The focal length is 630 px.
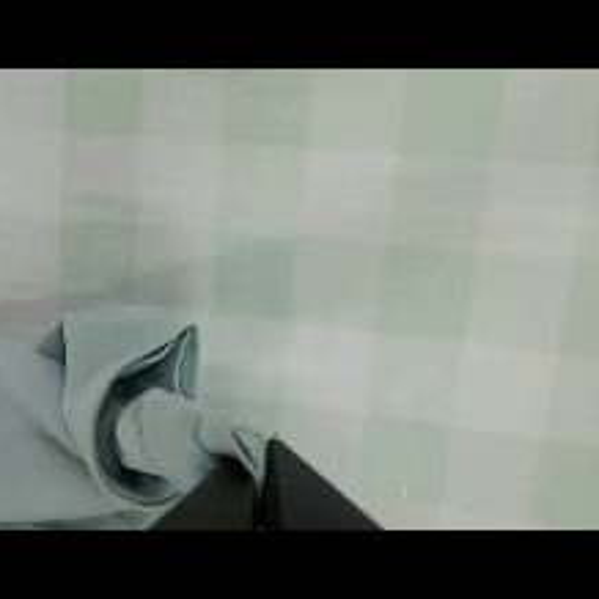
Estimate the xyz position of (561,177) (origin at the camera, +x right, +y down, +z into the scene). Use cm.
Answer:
(10.8, -5.0, 27.4)

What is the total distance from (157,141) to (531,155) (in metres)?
0.163

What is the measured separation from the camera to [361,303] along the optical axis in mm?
288

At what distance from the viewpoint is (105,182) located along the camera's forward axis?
0.297m

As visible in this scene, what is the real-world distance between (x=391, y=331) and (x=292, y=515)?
15.8 cm

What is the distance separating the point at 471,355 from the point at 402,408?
0.038m

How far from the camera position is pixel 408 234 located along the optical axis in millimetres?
283

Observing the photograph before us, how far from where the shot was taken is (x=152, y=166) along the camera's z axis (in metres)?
0.293

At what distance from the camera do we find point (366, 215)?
28.4 centimetres

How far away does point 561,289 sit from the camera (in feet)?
0.912

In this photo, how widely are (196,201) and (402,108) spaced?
0.099m

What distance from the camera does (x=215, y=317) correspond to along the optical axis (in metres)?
0.296

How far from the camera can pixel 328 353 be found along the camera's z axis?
11.52 inches

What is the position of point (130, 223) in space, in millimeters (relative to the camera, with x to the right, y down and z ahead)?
(-80, -36, 297)

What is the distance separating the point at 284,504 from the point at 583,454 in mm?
189

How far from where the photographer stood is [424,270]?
11.19 inches

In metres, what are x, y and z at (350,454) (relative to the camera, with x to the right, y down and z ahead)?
(0.024, 0.073, 0.296)

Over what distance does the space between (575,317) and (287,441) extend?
13.9cm
